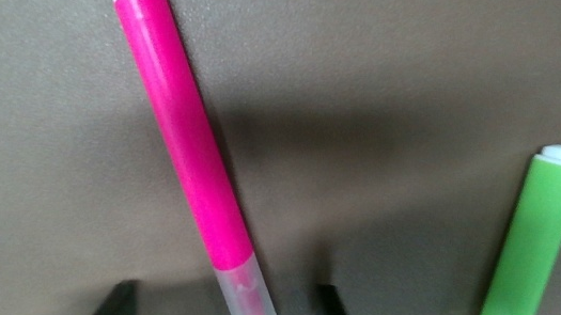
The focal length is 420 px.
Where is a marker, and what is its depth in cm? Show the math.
Pixel: (142, 8)
Edges: (177, 172), (220, 156)
Size in pixels = sqrt((220 - 177)^2 + (172 - 156)^2) = 46 px
True size ≈ 1.4 cm
Distance from the camera = focal length * true size / size in pixels = 420 * 1.4 / 46 = 12.8 cm
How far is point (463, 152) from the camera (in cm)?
14.1
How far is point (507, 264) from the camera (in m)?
0.143
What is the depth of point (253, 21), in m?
0.130
